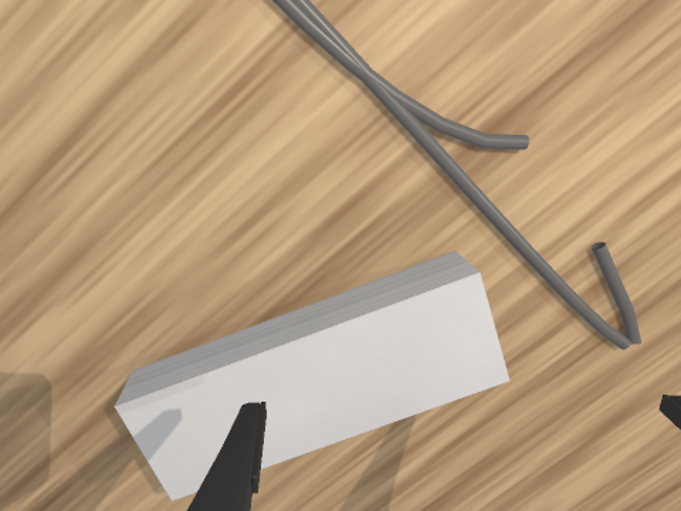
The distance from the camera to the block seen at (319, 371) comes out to 18.0 cm.
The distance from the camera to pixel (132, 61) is 16.3 cm.
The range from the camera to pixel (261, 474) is 22.3 cm.
